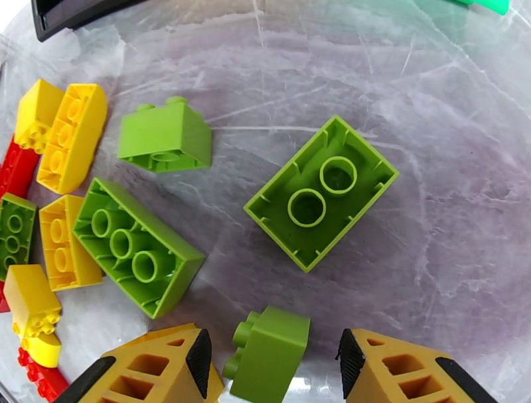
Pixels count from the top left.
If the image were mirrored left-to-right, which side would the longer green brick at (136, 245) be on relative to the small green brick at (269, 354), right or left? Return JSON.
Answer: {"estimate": "right"}
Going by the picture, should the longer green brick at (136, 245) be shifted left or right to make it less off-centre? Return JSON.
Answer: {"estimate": "right"}
